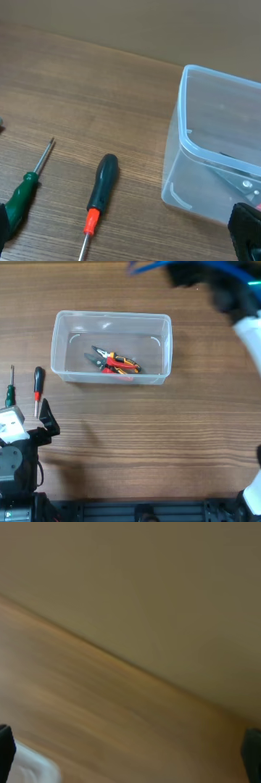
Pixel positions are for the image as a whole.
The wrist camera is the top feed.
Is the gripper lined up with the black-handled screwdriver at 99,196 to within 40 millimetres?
no
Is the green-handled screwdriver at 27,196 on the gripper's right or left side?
left
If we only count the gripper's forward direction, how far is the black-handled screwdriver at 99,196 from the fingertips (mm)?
115
